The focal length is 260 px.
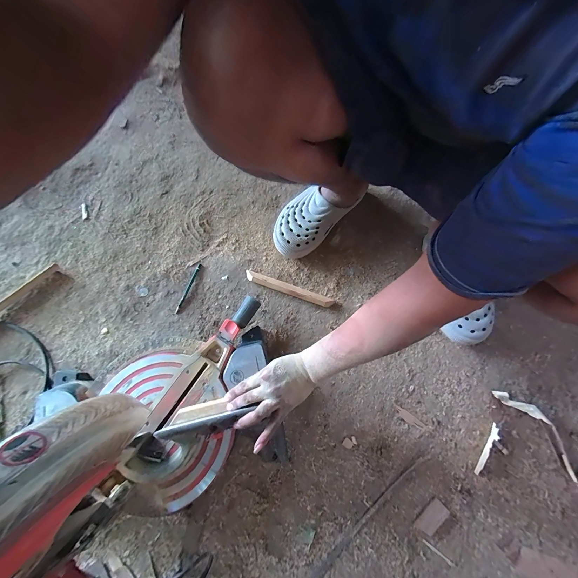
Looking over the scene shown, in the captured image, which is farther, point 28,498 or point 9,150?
point 9,150

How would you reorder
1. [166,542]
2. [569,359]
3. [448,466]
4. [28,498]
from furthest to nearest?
[569,359]
[448,466]
[166,542]
[28,498]

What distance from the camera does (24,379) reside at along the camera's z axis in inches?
22.36

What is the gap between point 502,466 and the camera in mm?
544

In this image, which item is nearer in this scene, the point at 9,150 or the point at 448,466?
the point at 9,150

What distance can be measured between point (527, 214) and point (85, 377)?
0.754m

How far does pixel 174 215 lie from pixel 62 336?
384 millimetres

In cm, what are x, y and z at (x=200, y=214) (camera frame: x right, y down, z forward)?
(-23.1, -19.5, 67.4)

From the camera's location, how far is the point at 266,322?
617 mm

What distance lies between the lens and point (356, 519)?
0.517 m

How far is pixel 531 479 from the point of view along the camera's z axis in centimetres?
54.2

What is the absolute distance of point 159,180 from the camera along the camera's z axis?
2.262 feet

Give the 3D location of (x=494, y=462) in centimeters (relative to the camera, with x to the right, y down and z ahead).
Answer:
(42.7, 36.1, 53.8)

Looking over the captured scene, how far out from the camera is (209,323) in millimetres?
616

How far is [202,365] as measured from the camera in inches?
20.23

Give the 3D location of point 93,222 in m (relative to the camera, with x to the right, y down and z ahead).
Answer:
(-0.508, -0.172, 0.671)

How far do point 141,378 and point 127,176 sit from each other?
0.538m

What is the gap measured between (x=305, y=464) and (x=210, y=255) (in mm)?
520

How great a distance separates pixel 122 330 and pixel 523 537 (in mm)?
945

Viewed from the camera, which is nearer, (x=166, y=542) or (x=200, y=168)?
(x=166, y=542)

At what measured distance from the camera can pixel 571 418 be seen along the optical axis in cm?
58.2

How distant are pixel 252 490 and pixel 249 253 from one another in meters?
0.514

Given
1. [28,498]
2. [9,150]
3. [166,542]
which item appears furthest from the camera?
[166,542]
